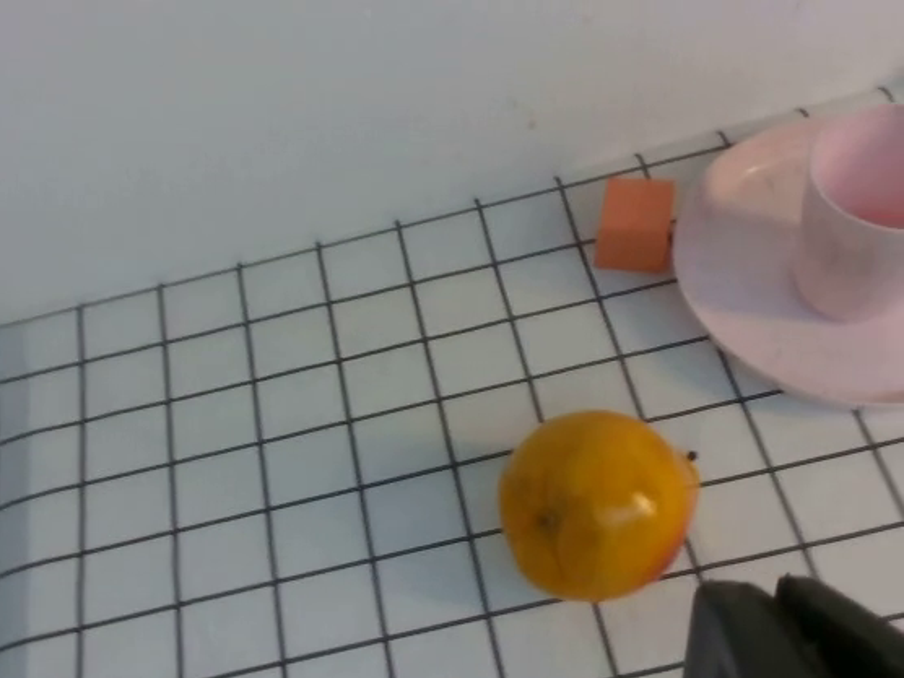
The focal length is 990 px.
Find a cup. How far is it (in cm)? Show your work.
Position in the image: (847, 259)
Opposite edges: (847, 116), (847, 321)
Span in pixels = 321 − 116 = 205 px
Actual span ≈ 10.5 cm
Depth = focal length × actual span ÷ span in pixels = 990 × 10.5 ÷ 205 = 50.7 cm
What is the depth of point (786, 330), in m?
0.54
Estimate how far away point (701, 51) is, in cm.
56.4
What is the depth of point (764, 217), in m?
0.59
